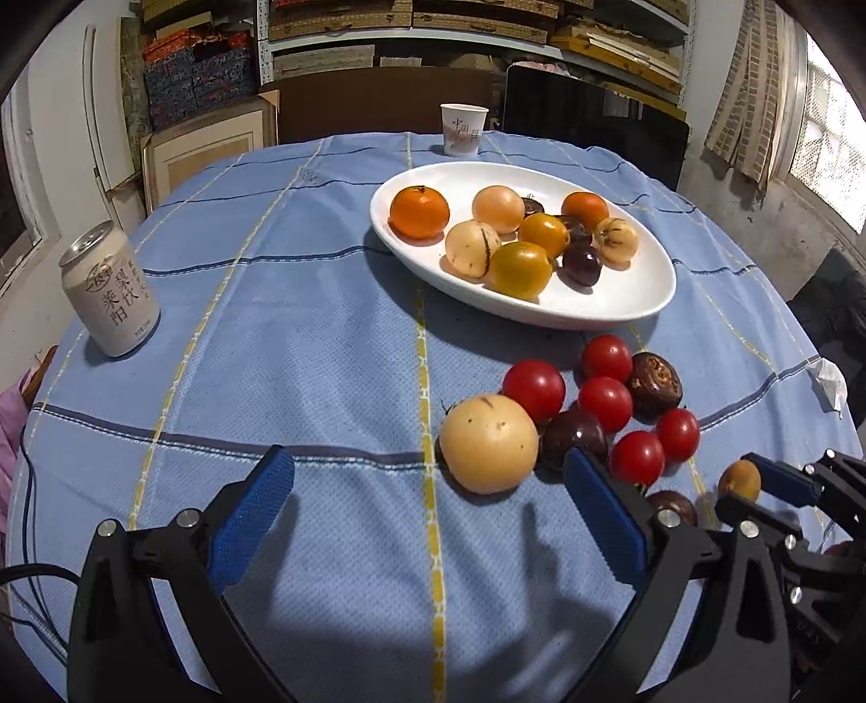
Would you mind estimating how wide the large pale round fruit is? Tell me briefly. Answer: Looks like 4.0 cm.
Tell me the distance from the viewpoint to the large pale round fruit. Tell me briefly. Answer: Around 12.5 cm.
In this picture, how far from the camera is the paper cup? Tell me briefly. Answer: Its depth is about 41.1 cm.
